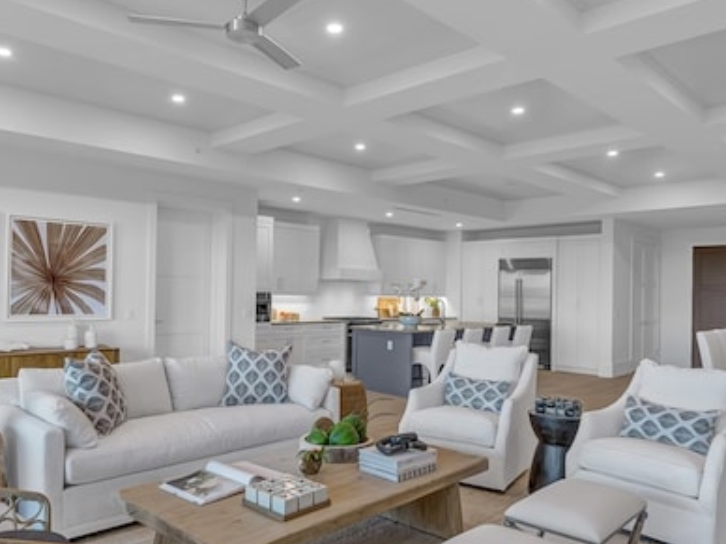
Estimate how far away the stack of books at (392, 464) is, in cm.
289.6
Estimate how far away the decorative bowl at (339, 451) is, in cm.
309.8
